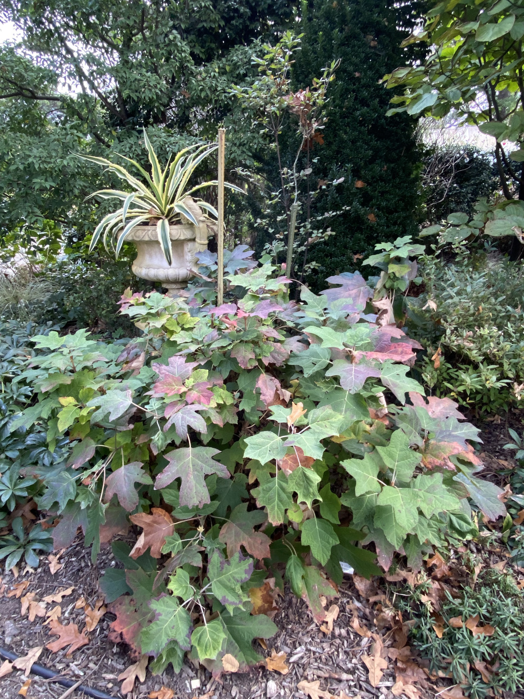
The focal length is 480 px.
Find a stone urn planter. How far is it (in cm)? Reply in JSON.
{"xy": [179, 252], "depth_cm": 265.2}
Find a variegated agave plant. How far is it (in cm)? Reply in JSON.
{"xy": [152, 196], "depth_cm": 263.9}
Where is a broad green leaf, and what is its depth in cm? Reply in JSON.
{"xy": [191, 473], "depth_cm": 124.5}
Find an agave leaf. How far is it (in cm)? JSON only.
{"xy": [164, 238], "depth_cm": 242.2}
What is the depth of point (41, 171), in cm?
270.7
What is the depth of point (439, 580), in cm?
157.4
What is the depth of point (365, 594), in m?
1.585
